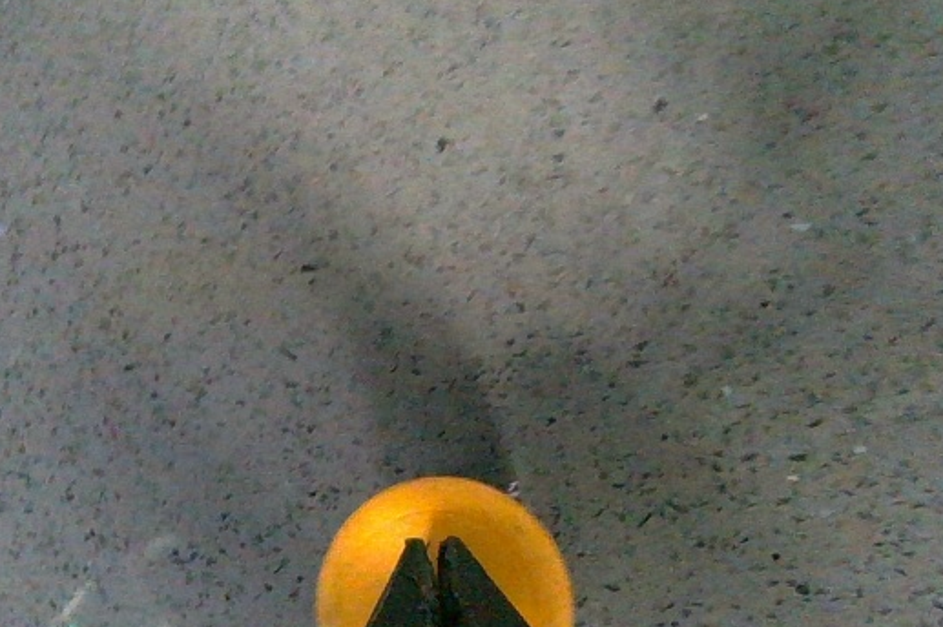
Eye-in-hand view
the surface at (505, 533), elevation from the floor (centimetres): 7
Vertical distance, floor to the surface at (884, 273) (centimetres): 0
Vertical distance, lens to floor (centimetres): 18
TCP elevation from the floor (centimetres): 8
